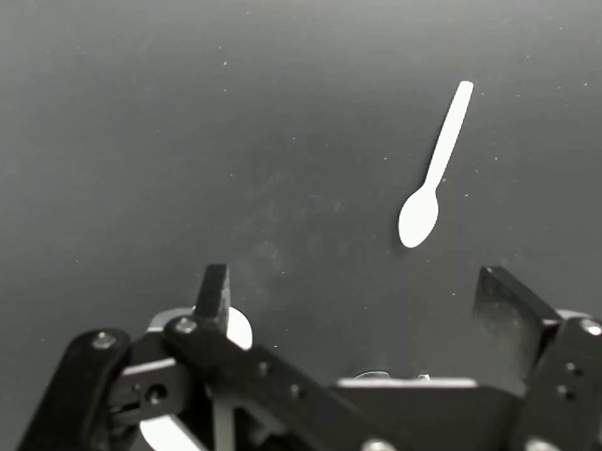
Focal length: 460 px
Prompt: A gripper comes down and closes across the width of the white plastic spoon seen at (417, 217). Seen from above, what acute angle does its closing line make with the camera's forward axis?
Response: 71°

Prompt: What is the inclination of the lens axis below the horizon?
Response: 69°

